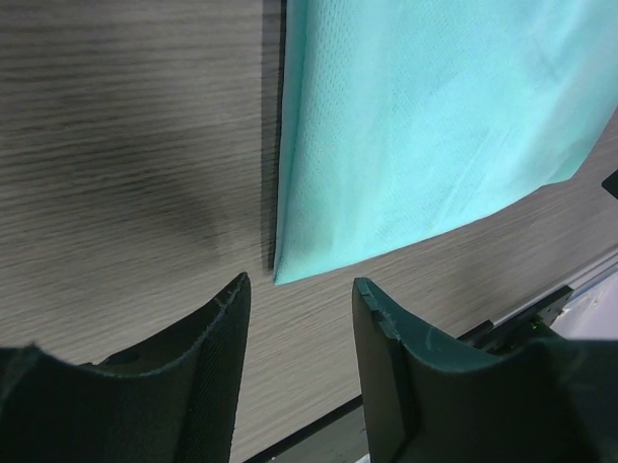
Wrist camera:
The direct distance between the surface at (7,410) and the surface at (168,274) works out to 119 mm.
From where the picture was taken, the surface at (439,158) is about 178 mm away.
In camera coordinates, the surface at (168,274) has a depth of 147 mm.
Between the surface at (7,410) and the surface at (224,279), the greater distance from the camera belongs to the surface at (224,279).
